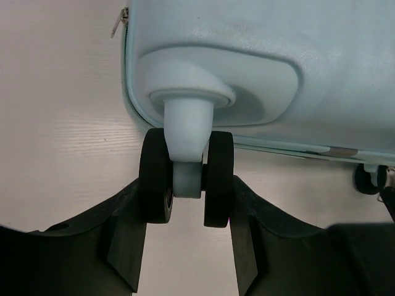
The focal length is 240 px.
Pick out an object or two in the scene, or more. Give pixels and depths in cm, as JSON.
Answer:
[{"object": "twin-wheel corner caster", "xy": [185, 160], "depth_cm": 12.0}]

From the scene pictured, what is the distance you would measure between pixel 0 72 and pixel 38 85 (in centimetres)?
4.3

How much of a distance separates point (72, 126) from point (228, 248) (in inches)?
10.63

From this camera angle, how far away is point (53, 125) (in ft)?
0.985

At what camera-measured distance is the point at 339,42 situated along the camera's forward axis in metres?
0.108

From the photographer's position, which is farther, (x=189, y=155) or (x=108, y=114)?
(x=108, y=114)

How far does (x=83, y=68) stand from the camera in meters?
0.310

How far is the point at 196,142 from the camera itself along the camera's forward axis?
11.4 cm

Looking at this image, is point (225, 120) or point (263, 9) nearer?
point (263, 9)

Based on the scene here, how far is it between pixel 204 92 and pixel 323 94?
60 millimetres

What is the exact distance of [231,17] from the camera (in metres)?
0.095

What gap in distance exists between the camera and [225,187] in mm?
119

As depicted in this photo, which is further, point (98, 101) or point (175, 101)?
point (98, 101)

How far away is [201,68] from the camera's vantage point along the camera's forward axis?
102mm

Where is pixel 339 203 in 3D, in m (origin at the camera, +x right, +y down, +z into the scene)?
(0.228, 0.084, 0.390)

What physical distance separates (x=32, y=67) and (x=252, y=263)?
1.133 feet

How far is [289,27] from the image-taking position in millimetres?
101

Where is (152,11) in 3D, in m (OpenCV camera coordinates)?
(-0.019, -0.056, 0.096)
